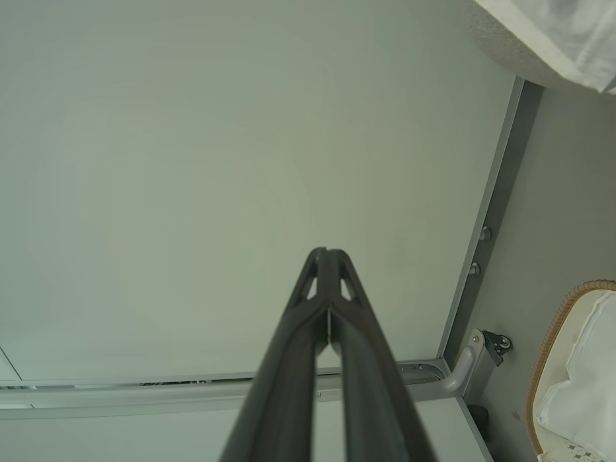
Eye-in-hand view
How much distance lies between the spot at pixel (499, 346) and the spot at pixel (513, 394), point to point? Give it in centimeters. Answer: 12.0
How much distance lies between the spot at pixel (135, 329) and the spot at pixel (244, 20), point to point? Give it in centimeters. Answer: 71.6
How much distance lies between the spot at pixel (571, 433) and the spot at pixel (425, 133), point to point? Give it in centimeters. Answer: 52.6
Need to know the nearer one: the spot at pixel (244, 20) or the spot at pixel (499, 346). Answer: spot at pixel (244, 20)
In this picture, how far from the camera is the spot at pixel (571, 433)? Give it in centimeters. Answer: 42.6
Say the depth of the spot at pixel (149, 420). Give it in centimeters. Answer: 73.8
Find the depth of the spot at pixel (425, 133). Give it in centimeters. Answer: 60.9
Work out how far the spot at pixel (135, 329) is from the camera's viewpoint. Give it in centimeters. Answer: 79.2
